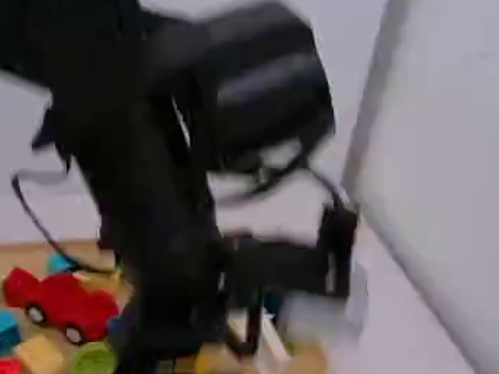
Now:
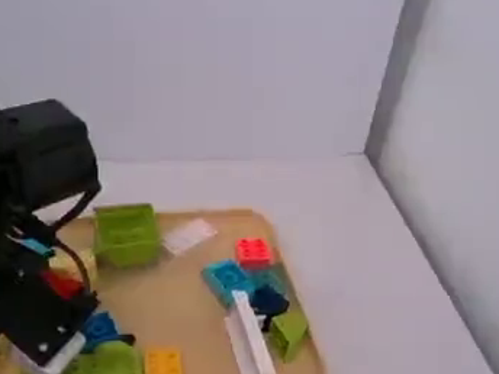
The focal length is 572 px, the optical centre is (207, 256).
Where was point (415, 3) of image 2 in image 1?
[381, 56]
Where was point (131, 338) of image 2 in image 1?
hidden
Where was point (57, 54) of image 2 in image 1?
hidden
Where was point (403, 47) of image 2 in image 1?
[373, 92]
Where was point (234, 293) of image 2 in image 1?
hidden
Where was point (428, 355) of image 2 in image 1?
[413, 347]
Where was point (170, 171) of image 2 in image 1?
hidden
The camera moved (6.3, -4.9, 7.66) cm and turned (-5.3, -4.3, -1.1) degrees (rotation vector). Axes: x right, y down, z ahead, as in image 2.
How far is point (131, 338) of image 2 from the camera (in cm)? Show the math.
Same point in image 1: hidden, so can't triangulate
Depth: about 53.4 cm
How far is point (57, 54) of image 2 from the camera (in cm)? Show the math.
Same point in image 1: hidden, so can't triangulate
Depth: about 66.3 cm
